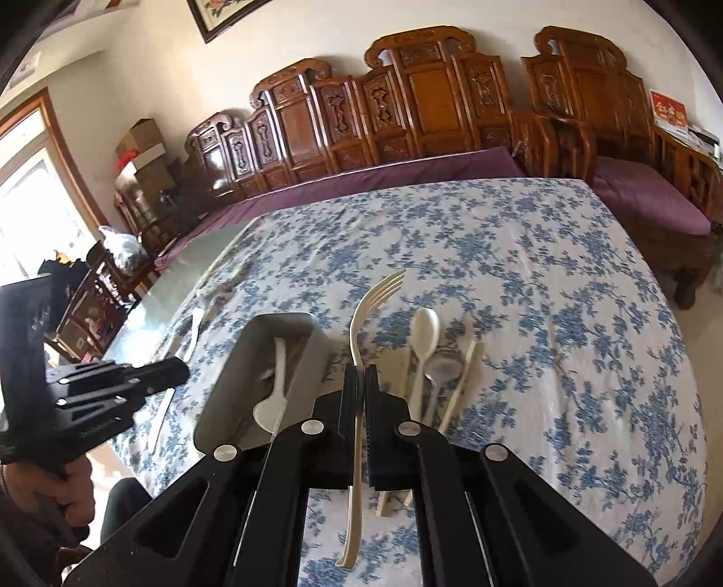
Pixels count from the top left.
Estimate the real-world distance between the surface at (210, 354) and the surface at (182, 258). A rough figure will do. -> 0.7 metres
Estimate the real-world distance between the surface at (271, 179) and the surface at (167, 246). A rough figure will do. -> 0.8 metres
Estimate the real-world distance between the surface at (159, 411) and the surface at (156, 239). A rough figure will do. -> 1.6 metres
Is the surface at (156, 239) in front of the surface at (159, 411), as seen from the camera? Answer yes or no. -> no
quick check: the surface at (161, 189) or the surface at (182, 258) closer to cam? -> the surface at (182, 258)
